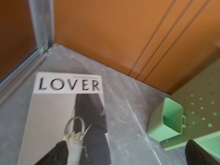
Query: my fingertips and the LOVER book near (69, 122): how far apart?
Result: about 9.5 inches
